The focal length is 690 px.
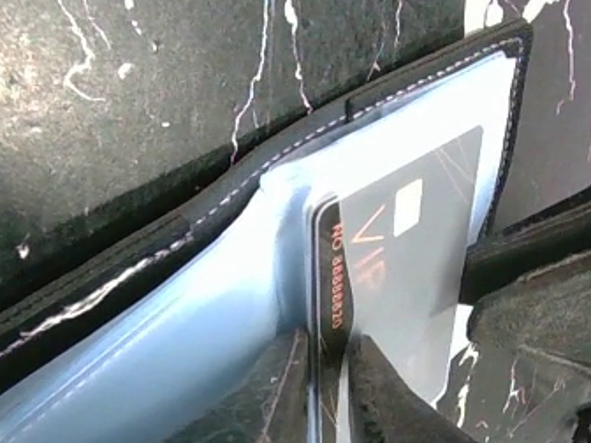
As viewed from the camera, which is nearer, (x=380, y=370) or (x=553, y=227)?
(x=380, y=370)

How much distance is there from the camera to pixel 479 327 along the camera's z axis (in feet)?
0.531

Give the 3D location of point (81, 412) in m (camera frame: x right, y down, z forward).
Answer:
(-0.032, 0.029, 0.104)

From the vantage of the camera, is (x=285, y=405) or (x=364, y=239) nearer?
(x=285, y=405)

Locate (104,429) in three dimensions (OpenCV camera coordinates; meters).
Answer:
(-0.030, 0.033, 0.108)

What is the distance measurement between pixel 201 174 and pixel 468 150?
68 millimetres

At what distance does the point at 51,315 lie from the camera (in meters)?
0.099

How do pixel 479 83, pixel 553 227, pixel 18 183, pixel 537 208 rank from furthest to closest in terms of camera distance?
pixel 537 208 > pixel 553 227 > pixel 479 83 > pixel 18 183

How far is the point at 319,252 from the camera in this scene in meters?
0.127

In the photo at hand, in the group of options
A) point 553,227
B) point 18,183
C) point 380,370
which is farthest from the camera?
point 553,227

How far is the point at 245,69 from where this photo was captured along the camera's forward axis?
11.6cm

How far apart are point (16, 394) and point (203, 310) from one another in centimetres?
3.2

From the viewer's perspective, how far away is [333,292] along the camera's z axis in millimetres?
135

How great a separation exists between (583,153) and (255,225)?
0.162 m

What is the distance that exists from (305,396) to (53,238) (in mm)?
57

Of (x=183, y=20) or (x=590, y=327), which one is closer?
(x=183, y=20)

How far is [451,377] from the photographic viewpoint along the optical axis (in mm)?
225

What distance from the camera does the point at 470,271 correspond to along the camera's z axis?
179 millimetres

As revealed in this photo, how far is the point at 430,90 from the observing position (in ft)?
0.478

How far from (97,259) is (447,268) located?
9.3 centimetres

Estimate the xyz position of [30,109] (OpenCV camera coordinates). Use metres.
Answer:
(-0.034, -0.014, 0.093)

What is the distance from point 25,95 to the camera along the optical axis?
92 mm

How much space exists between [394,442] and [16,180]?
0.061 meters
